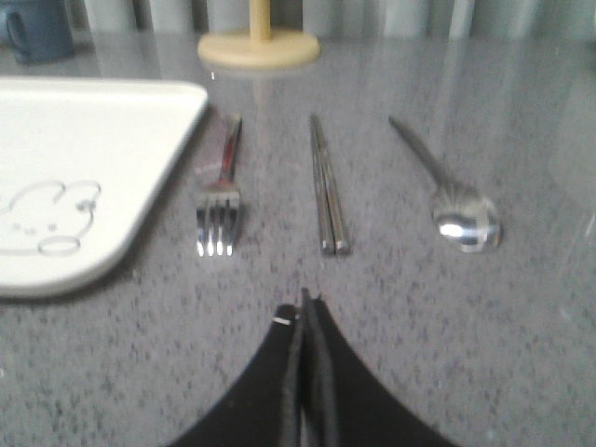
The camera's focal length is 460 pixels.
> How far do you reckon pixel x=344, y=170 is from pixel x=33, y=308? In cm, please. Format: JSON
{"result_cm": 20}
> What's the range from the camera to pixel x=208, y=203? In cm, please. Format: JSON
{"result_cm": 26}
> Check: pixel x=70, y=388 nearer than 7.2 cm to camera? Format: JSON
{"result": false}
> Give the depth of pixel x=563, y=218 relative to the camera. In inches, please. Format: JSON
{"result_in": 10}
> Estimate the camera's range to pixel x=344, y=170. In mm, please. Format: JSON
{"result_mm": 313}
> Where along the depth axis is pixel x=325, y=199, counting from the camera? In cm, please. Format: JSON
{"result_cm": 28}
